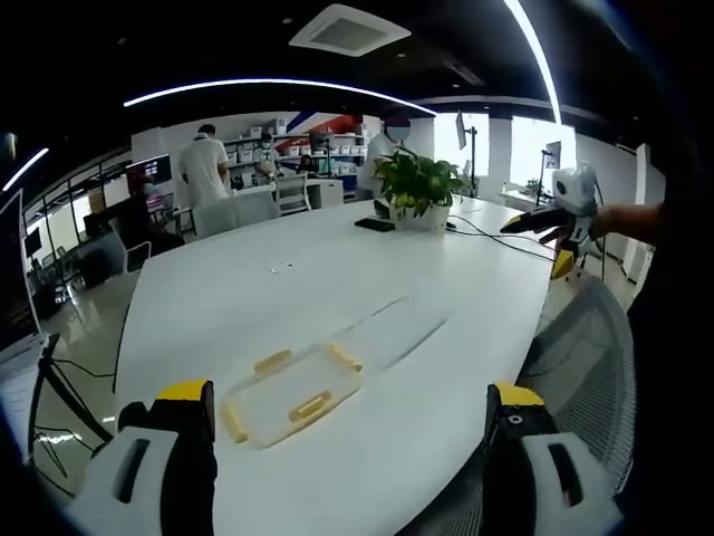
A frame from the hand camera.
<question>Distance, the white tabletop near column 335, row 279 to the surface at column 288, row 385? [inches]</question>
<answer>12.3</answer>
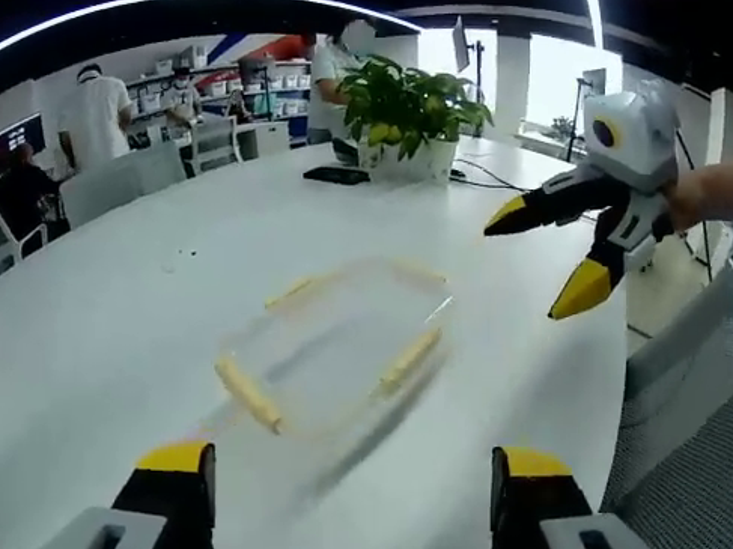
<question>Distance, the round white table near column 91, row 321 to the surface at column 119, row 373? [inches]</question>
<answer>5.7</answer>
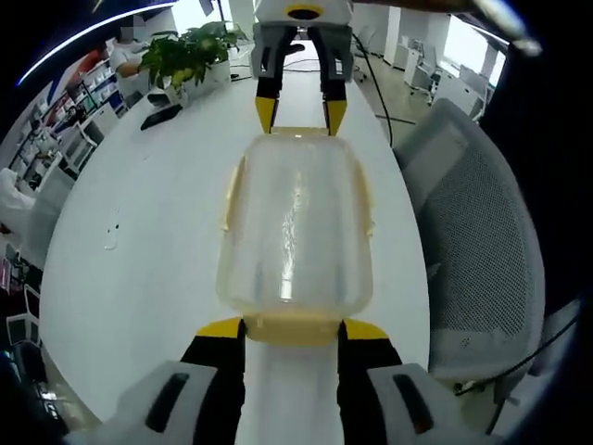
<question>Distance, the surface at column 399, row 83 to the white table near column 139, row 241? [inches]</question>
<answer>162.1</answer>
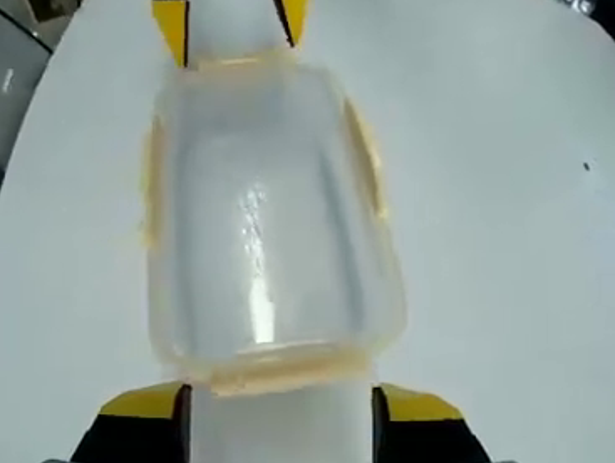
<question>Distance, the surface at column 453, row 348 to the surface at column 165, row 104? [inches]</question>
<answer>11.3</answer>
